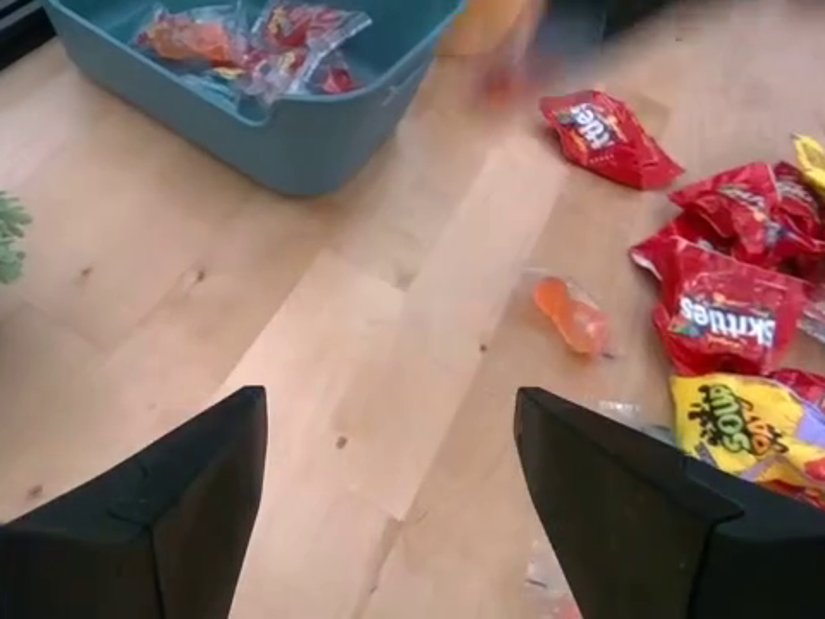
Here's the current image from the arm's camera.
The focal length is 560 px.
Is the gripper pointing at the teal bin at (298, 145) tightly enough, meaning within 3 cm? Answer yes or no.
Answer: no
Would the gripper have to move left or right to meet the yellow packet at (820, 169)?
Answer: right
Give the two-axis move, ignoring depth, that centers the gripper on the candy at (607, 143). [centimeters] Roughly is fine. Just the number. Count left and up as positive.
Answer: [-15, +4]
How far must the jaws travel forward to reach the level of the candy at (607, 143) (centimeters)? Roughly is fine. Just the number.
Answer: 26
Along the gripper's forward direction, how far do the fingertips have left to the teal bin at (298, 145) (centimeters)? Roughly is fine. Just the number.
Answer: 16
